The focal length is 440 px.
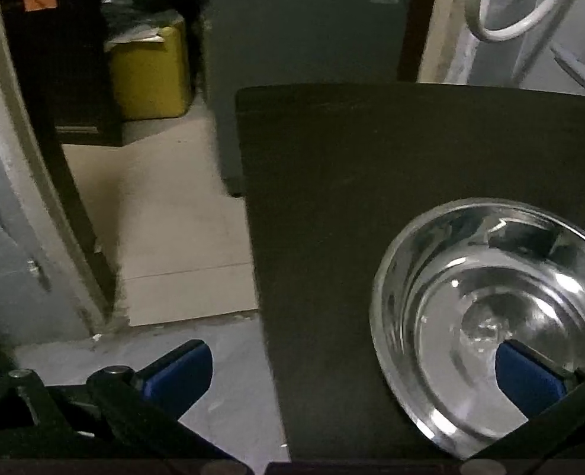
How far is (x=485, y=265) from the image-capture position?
22.9cm

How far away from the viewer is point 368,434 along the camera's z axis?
0.594ft

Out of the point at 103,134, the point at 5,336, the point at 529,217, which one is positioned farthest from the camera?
the point at 103,134

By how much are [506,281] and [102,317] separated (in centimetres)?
96.3

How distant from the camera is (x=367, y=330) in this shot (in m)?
0.216

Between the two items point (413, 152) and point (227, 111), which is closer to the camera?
point (413, 152)

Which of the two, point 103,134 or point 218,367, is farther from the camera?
point 103,134

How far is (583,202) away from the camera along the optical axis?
0.944ft

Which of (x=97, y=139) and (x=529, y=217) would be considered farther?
(x=97, y=139)

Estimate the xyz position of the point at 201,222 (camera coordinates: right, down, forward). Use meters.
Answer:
(-0.258, -0.043, 1.240)

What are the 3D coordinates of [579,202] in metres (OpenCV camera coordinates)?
(0.218, -0.028, 0.288)

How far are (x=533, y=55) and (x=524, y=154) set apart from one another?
0.393 m

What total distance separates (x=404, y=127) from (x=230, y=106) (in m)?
0.810

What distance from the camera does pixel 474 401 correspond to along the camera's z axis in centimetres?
18.4

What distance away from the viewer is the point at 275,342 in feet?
0.694

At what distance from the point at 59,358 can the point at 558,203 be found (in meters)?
1.082

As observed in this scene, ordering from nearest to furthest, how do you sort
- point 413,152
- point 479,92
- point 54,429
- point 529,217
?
1. point 54,429
2. point 529,217
3. point 413,152
4. point 479,92

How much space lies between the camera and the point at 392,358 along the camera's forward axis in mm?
178

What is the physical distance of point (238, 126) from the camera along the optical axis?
0.320m

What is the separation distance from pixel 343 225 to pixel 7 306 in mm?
913

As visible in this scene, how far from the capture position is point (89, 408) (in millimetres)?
85

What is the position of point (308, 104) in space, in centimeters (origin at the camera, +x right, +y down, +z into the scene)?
(1.1, -10.6, 34.4)

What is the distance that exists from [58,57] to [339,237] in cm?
133.5
